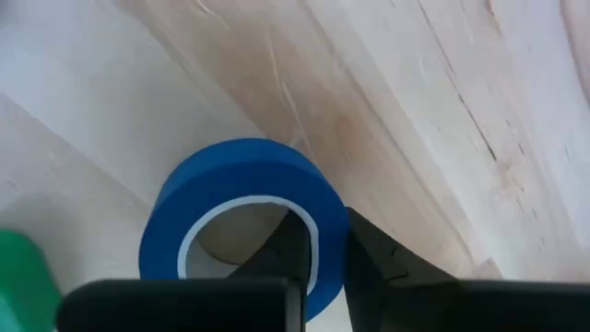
Determine whether pixel 309,104 is positioned at a distance of less than 220 mm from the camera. Write 1 for yes and 0 for no.
1
Where along the depth axis is pixel 456,182, counting from the camera? Tell me briefly.
Depth: 120 mm.
From this vantage point, how far off is pixel 255,160? Tell me briefly.
About 78 mm from the camera.
is the camera less than 50 mm away from pixel 161,264
Write 1 for yes and 0 for no.
0
